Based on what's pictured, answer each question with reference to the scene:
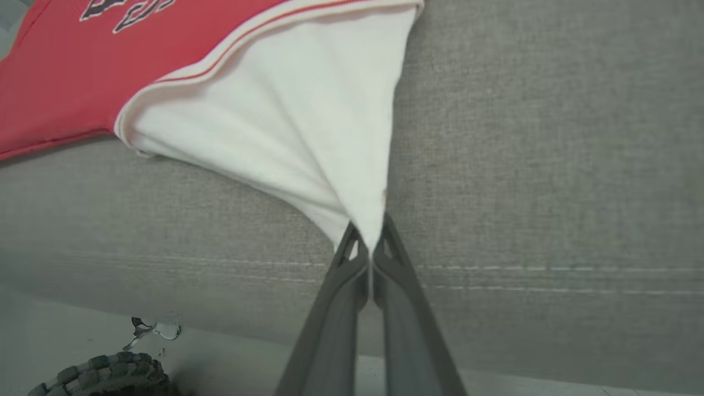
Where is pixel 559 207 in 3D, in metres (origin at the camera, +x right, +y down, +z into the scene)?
(0.068, 0.003, 0.095)

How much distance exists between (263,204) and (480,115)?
9.8 cm

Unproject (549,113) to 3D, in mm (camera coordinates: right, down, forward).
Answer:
(68, -29, 100)

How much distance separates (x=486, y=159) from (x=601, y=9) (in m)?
0.067

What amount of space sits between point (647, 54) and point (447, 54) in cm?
6.5

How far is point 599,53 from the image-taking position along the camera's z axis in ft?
0.317

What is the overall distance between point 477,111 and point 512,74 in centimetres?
1.8

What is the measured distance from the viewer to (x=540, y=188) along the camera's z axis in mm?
97

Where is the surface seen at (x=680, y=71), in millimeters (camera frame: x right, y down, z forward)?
(104, -40, 86)

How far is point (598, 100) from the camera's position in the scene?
0.095 metres

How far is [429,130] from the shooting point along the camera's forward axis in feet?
0.374

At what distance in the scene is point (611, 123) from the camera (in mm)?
92

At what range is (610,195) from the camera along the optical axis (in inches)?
3.53

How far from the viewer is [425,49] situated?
0.396ft

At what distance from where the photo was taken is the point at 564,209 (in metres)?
0.094

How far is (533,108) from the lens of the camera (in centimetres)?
10.2

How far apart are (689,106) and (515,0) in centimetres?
6.8
